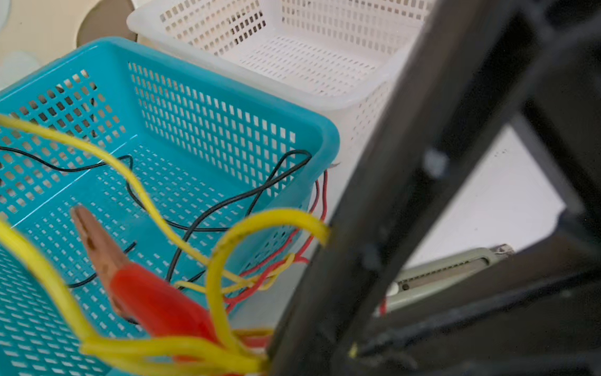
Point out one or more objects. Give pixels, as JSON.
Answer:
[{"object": "red alligator clip", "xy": [151, 298]}]

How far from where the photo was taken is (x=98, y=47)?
424 mm

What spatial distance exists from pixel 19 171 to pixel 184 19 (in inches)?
10.82

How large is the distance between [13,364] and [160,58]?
287 mm

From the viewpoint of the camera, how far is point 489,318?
58 mm

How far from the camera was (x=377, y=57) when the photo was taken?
1.674 feet

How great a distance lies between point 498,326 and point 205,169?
0.387 meters

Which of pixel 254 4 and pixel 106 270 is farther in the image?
pixel 254 4

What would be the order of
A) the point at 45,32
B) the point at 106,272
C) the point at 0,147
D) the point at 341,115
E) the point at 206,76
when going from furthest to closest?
the point at 45,32
the point at 0,147
the point at 206,76
the point at 341,115
the point at 106,272

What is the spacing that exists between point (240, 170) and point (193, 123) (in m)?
0.073

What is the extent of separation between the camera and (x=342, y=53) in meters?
0.539

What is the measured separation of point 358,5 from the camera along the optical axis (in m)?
0.506

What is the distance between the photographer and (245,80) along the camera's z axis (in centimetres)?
33.7

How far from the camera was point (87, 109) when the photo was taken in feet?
1.421

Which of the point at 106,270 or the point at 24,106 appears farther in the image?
the point at 24,106

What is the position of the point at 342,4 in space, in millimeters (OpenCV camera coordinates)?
(59, -234, 521)

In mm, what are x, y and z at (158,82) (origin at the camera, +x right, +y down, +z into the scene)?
(-154, -104, 401)

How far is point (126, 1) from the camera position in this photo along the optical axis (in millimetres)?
504
